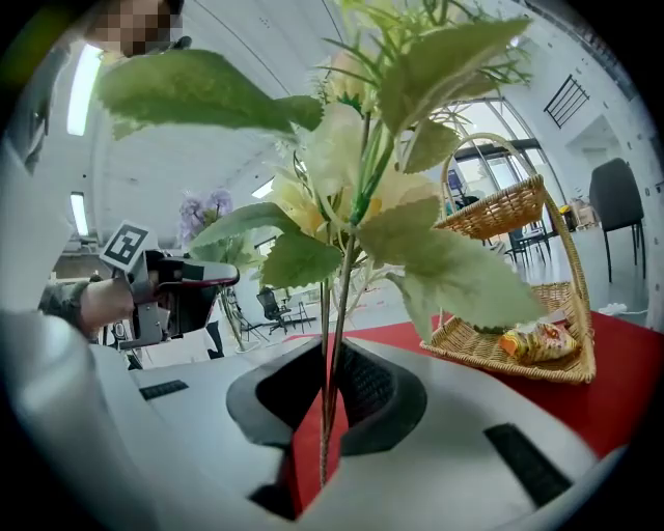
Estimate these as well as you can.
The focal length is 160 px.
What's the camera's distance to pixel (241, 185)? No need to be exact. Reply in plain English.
The camera sees pixel (241, 185) at a depth of 2.2 m.
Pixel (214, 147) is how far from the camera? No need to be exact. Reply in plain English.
Along the camera's viewing axis, pixel (214, 147) is 1.5 m out.
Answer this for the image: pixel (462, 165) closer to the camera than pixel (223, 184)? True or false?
False.
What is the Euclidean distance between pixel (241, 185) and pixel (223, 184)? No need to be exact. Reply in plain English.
The estimated distance from pixel (223, 184) to pixel (241, 185) is 0.4 m.
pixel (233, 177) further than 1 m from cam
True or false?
True.
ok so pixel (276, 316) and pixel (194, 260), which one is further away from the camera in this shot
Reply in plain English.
Of pixel (276, 316) and pixel (194, 260), the more remote from the camera is pixel (276, 316).
